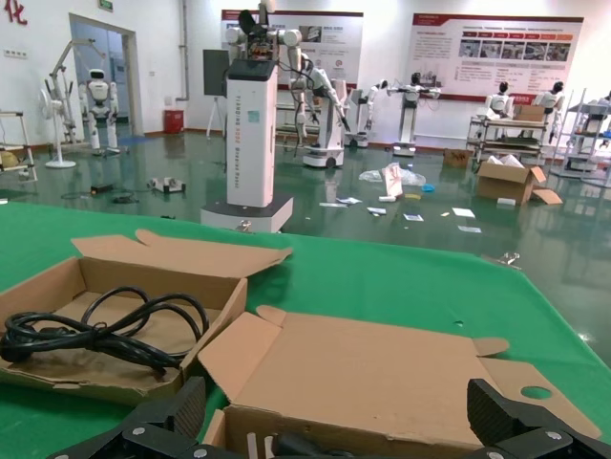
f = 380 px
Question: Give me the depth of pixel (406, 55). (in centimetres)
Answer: 609.1cm

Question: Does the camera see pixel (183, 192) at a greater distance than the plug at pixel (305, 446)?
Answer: yes

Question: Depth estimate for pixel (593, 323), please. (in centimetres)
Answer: 206.7cm

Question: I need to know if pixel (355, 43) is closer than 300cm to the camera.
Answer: no

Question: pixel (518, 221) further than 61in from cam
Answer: yes

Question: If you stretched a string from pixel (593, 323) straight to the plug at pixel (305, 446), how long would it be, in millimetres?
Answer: 2440mm

